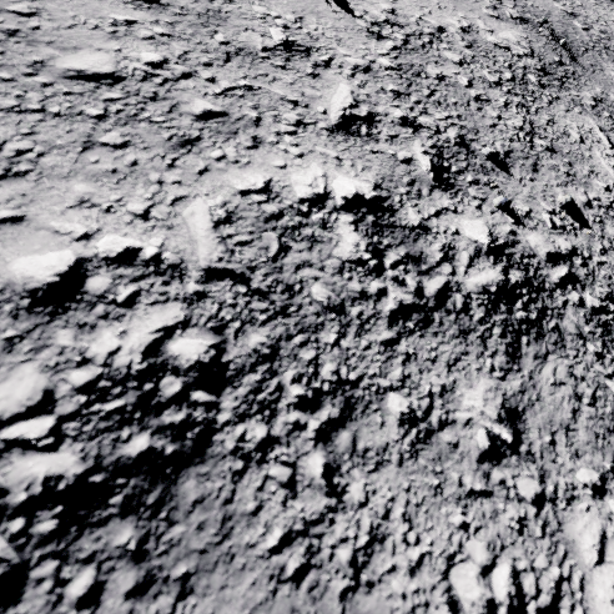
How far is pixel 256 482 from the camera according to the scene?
448 millimetres

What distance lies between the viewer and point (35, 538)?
1.16 feet

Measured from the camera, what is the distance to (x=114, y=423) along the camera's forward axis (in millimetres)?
428

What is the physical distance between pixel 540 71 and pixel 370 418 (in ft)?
5.76

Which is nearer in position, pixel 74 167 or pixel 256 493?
pixel 256 493

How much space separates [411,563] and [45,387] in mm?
461

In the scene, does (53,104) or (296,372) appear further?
(53,104)

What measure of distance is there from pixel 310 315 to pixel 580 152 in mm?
1243

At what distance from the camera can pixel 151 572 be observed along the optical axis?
0.37m

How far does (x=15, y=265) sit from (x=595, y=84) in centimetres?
229

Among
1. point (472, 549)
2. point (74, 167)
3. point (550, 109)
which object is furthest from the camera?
point (550, 109)

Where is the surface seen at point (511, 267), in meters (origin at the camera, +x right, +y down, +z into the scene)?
(0.42, -0.08, 0.86)

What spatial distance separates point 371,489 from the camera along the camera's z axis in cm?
49

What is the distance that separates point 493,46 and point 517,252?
1.17 metres

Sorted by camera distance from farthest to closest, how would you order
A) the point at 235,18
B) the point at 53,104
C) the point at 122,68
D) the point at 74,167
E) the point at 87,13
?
the point at 235,18 > the point at 87,13 > the point at 122,68 > the point at 53,104 > the point at 74,167

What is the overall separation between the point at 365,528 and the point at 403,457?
11 cm

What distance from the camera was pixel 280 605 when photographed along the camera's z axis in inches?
15.5

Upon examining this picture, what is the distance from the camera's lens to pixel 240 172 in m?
0.72

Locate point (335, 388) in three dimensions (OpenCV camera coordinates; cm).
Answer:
(4, 11, 55)

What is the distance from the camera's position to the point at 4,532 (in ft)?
1.14

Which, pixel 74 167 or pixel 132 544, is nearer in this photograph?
pixel 132 544

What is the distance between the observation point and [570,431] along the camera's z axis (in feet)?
2.18

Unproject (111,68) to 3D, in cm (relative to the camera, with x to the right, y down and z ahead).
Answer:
(-37, -45, 75)
